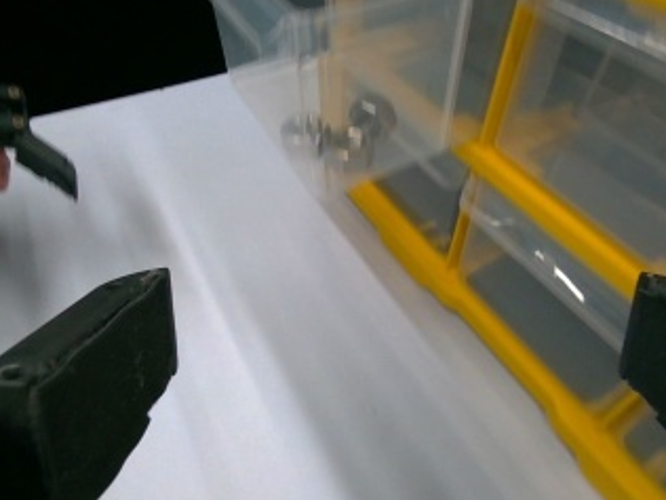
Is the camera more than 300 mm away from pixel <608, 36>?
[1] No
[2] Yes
1
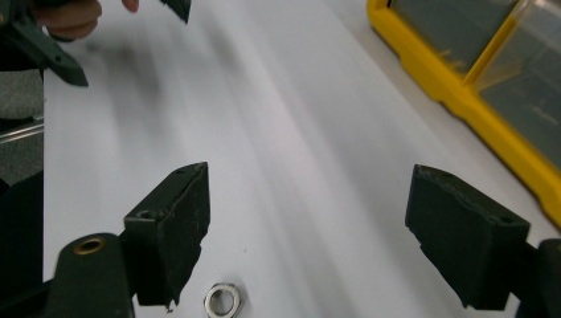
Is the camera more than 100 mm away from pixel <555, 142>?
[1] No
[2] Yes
2
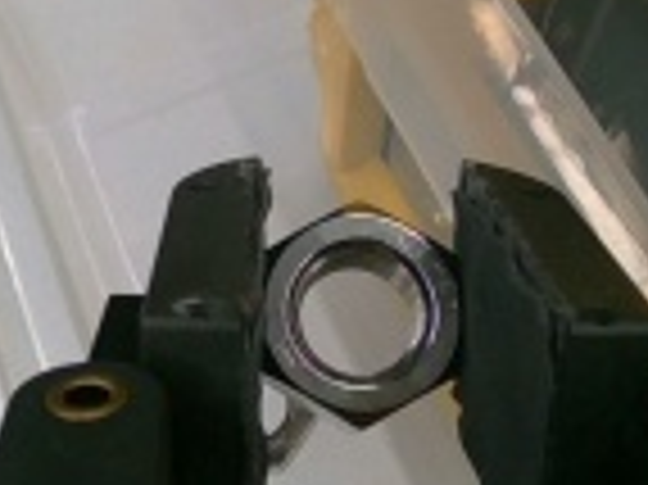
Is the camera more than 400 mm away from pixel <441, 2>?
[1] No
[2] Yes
1
